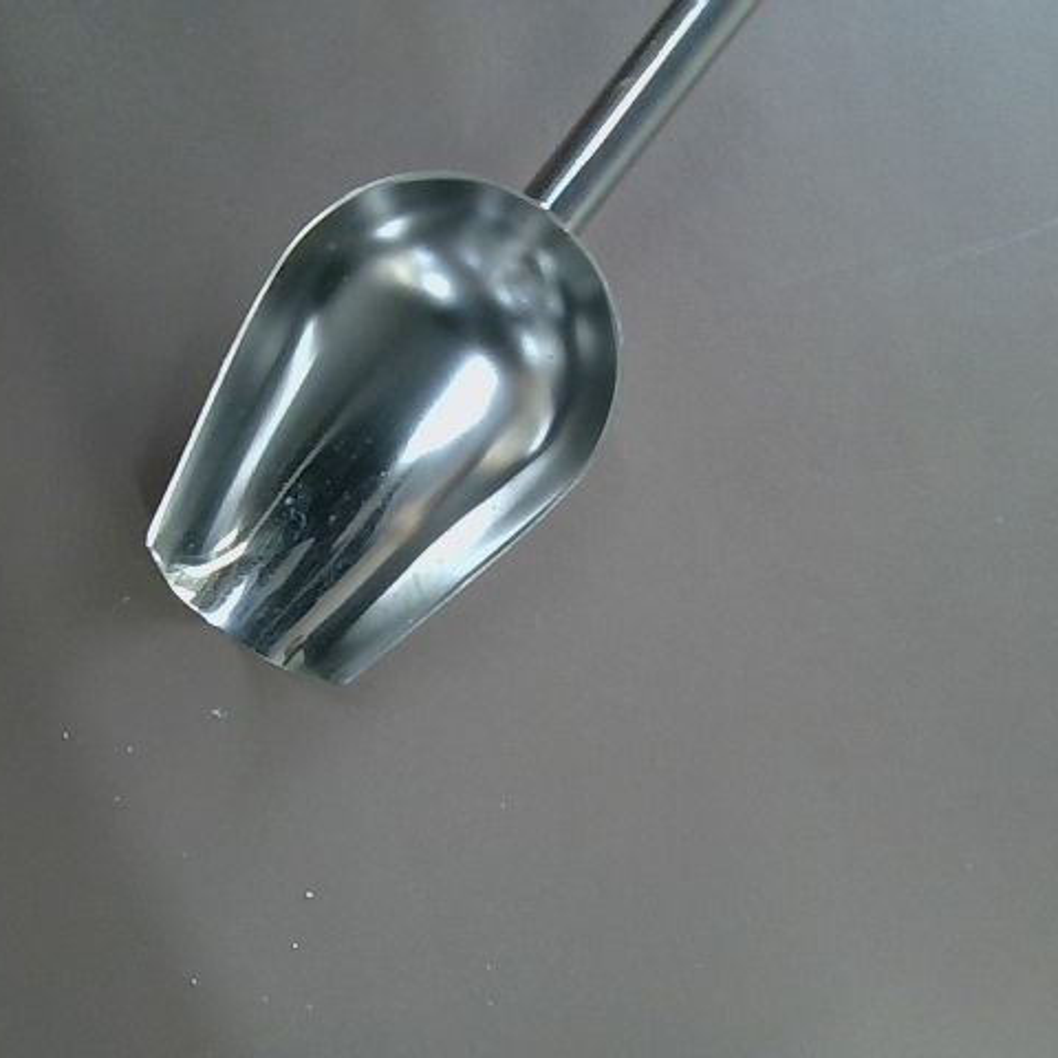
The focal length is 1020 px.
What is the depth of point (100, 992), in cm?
30.3
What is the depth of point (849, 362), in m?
0.32
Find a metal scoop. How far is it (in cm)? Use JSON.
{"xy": [408, 402], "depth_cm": 27.6}
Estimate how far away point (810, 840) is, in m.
0.33
